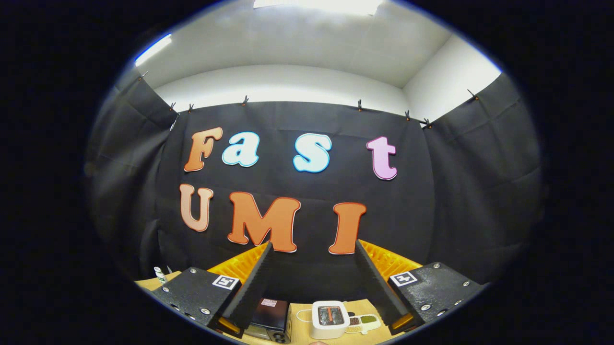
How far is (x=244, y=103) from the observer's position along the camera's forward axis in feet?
2.838

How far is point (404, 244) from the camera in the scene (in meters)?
0.634

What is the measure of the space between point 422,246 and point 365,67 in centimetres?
227.7

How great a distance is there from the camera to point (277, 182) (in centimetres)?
72.0

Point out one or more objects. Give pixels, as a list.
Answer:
- white appliance [329, 318]
- green label [159, 275]
- small white dish [363, 322]
- black toaster oven [271, 317]
- wooden table [301, 330]

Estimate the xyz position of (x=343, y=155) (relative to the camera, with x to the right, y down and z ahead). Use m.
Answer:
(0.153, -0.130, 0.756)

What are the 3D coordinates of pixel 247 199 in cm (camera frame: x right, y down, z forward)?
(-30.6, 11.2, 69.5)

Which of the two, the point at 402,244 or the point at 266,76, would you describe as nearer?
the point at 402,244

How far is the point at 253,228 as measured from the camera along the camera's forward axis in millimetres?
660

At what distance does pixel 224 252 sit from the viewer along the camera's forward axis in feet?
2.047

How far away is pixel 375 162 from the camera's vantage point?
29.51 inches

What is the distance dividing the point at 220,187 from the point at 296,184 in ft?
1.313

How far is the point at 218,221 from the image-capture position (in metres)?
0.667

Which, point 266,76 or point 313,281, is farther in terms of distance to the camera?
point 266,76

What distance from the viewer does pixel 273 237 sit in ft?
2.134

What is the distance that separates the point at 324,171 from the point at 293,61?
1.889 metres

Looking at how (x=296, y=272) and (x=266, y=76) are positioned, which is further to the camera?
(x=266, y=76)

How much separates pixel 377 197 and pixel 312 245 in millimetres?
397
